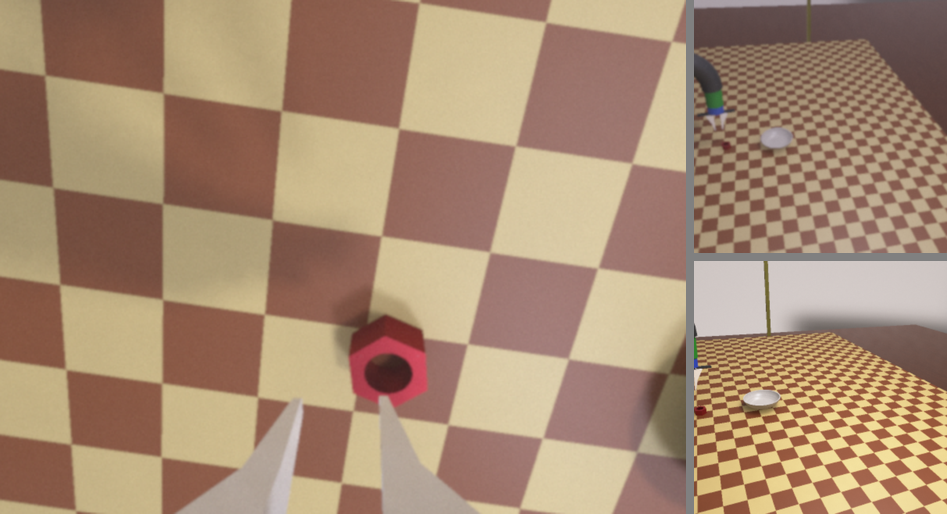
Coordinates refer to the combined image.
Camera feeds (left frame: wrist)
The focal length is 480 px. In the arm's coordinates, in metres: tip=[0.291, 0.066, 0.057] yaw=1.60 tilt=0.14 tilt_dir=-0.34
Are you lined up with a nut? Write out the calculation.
Nut: pixel (382, 377)
Going straight down, the gripper lands at: (356, 292)
Offset right in the image ≈ 0.012 m
Offset up in the image ≈ -0.038 m
Image right, in the arm's axes = (cos(yaw), sin(yaw)) = (cos(1.60), sin(1.60)) = (-0.029, 1.000)
Image up, in the arm's axes = (-sin(yaw), cos(yaw)) = (-1.000, -0.029)
Move = offset right × image right + offset up × image up = 0.012 × (-0.029, 1.000) + (-0.038) × (-1.000, -0.029) = (0.038, 0.013) m
Goal = tip + move = (0.291, 0.066) + (0.038, 0.013) = (0.329, 0.079) m
Distance to move = √(0.038² + 0.013²) = 0.040 m
Lined up (within 0.02 m)? 0.040 ≥ 0.02, so no
